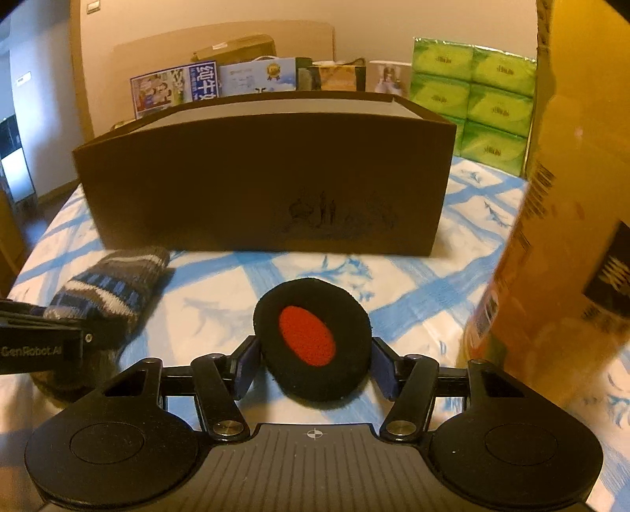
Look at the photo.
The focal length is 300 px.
Operator: Suppose this picture is shown in a mirrored, selfie-style preview. Does the sock at 314,331 appear on the right or left side of the tall orange juice bottle at 550,319?
Robot: right
Operator: If the sock at 314,331 and the tall orange juice bottle at 550,319 were swept leftward together in the camera's view, which of the sock at 314,331 or the tall orange juice bottle at 550,319 would be at the back, liable to be bumped from behind?
Robot: the tall orange juice bottle
Operator: First claim: the sock at 314,331 is not nearer the camera than the tall orange juice bottle at 550,319. Second claim: the tall orange juice bottle at 550,319 is not nearer the camera than the sock at 314,331. Which is accurate, the first claim or the second claim?
Robot: the first claim
